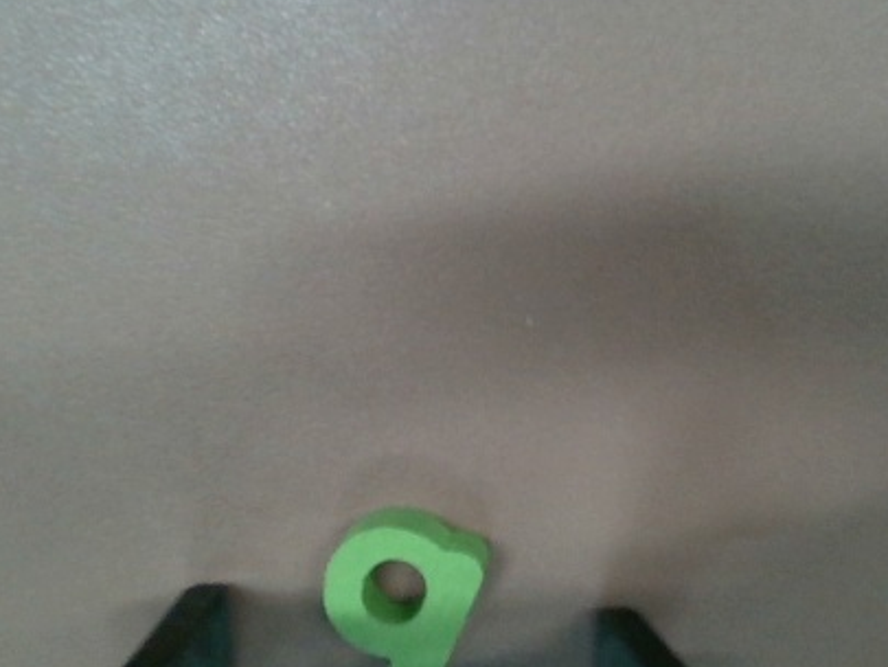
wrist view, fingers at the green letter @ (404, 600), up or down?
Options: up | down
Answer: up
